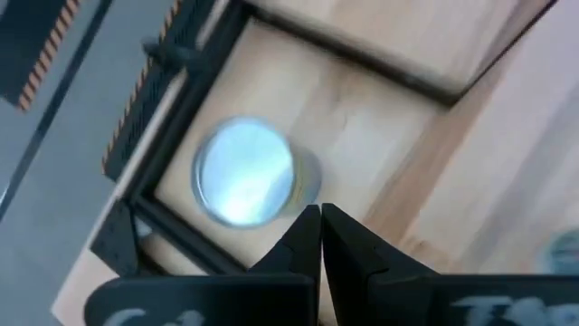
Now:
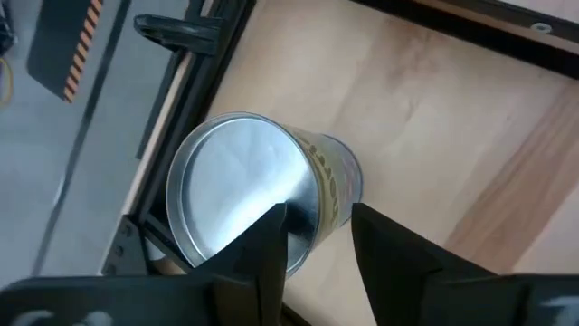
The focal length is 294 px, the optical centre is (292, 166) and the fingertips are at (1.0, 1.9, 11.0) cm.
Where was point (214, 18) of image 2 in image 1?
[206, 50]
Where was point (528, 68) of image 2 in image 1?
[419, 97]
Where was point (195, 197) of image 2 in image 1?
[208, 173]
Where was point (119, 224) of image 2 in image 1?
[112, 205]
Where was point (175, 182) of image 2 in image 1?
[195, 161]
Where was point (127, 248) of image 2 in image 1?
[117, 226]
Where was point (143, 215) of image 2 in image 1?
[134, 198]
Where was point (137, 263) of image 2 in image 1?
[126, 238]
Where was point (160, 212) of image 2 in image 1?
[149, 194]
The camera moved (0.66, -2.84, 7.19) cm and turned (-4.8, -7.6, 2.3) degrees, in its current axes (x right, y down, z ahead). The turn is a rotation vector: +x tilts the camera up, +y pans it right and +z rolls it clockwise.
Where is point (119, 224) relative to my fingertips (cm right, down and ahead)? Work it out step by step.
Same point in image 1: (112, 205)
Lens distortion: small
Without the rotation = (112, 205) rotated by (4.8, 7.6, -2.3) degrees = (164, 184)
Shift in x = 164 − 119 = 45 px
Pixels from centre = 164 − 292 = -128 px
Depth = (focal length × move right − pixels from centre × move ahead) ÷ shift = (294 × 0.66 − (-128) × 7.19) ÷ 45 = (194.04 − (-920.32)) ÷ 45 = 1114.36 ÷ 45 = 24.8 cm
Right of the camera = (x − centre x) × depth ÷ focal length = (119 − 292) × 24.8 ÷ 294 = -14.6 cm
Down from the camera = (y − centre y) × depth ÷ focal length = (224 − 166) × 24.8 ÷ 294 = 4.9 cm
From the fingertips = (right, down, depth) − fingertips = (-14.6, 4.9, 24.8) − (1.0, 1.9, 11.0) = (-15.6, 3.0, 13.8) cm
Is that point where the fingertips would close? no
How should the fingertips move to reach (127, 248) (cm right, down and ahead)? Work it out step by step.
Same point in image 1: (117, 226)
Lens distortion: small
Without the rotation = (117, 226) rotated by (4.8, 7.6, -2.3) degrees = (170, 203)
Shift in y = 203 − 248 = -45 px
Pixels from centre = 203 − 166 = 37 px
Depth = (focal length × move down − pixels from centre × move ahead) ÷ shift = (294 × (-2.84) − 37 × 7.19) ÷ (-45) = (-834.96 − 266.03) ÷ (-45) = -1100.99 ÷ (-45) = 24.5 cm
Right of the camera ≈ -14.0 cm
Down from the camera ≈ 6.9 cm
From the fingertips = (right, down, depth) − fingertips = (-14.0, 6.9, 24.5) − (1.0, 1.9, 11.0) = (-15.0, 5.0, 13.5) cm
Is that point where the fingertips would close? no
